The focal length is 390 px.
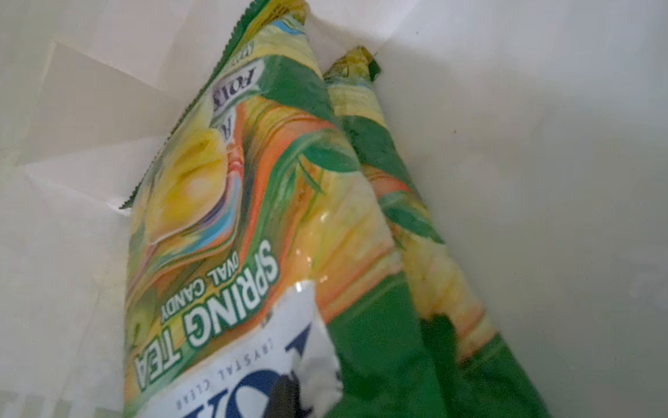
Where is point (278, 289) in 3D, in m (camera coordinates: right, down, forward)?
(-0.014, 0.019, 0.100)

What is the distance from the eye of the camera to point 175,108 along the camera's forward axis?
0.166 m

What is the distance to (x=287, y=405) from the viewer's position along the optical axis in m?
0.084

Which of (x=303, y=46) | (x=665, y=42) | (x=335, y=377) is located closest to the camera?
(x=335, y=377)

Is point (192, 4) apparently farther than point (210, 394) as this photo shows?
Yes

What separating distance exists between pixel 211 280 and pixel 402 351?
5.9 centimetres

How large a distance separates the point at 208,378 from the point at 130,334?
4.8cm

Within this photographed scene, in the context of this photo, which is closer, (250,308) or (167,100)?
(250,308)

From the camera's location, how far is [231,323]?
0.346ft

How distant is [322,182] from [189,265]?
0.174ft

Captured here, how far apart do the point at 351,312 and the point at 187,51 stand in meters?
0.118

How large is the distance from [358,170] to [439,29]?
0.067 meters

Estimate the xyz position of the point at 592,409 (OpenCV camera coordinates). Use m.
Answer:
(0.068, 0.049, 0.114)

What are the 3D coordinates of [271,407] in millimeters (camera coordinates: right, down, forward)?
(-13, 38, 83)

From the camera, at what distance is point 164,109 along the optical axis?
165 millimetres

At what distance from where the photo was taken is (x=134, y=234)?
158mm

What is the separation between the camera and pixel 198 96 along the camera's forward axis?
15.7 centimetres

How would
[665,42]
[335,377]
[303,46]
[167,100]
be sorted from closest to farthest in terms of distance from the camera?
[335,377], [665,42], [303,46], [167,100]

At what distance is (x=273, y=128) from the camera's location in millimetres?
115

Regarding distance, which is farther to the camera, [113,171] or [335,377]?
[113,171]

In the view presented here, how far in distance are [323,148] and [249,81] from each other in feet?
0.140

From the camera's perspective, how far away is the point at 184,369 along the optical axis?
0.110 meters

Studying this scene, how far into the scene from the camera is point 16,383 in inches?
5.28
